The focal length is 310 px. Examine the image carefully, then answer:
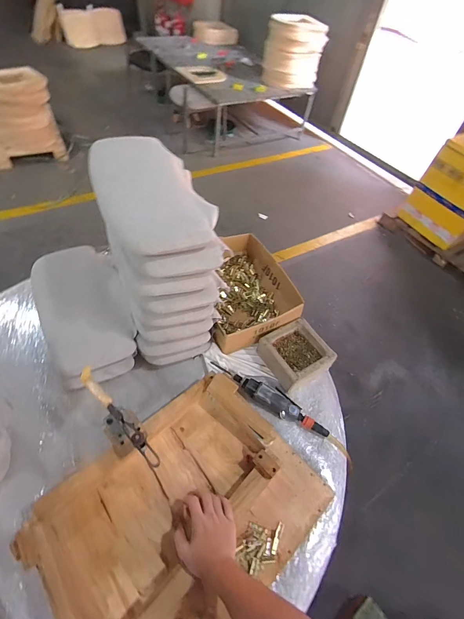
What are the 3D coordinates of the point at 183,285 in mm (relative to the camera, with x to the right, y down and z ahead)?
(-111, -54, 720)

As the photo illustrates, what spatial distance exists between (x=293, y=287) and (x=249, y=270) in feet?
0.674

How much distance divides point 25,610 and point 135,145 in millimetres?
1028

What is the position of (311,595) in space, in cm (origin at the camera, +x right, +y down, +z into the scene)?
(15.9, 57.2, 63.0)

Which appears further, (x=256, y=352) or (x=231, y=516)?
(x=256, y=352)

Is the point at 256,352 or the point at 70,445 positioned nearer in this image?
the point at 70,445

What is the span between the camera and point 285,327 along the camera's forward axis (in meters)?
0.964

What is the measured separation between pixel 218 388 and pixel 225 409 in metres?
0.063

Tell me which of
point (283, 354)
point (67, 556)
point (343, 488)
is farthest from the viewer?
point (283, 354)

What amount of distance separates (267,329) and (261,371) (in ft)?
0.412

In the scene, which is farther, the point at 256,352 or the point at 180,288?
the point at 256,352

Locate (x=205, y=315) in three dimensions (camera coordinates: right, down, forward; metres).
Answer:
(-0.070, 0.017, 0.839)

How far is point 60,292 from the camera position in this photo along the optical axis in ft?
2.895

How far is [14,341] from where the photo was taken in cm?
93.1

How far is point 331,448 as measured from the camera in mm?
808

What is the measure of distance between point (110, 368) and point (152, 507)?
349 millimetres

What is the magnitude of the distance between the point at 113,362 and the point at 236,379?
1.099 ft

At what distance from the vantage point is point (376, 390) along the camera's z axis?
6.108 feet

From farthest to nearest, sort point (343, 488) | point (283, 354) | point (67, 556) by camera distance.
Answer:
1. point (283, 354)
2. point (343, 488)
3. point (67, 556)

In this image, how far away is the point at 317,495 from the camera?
2.374ft

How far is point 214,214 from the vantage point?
740mm

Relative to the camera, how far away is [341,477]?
2.544 feet

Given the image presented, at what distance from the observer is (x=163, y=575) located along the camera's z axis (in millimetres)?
620
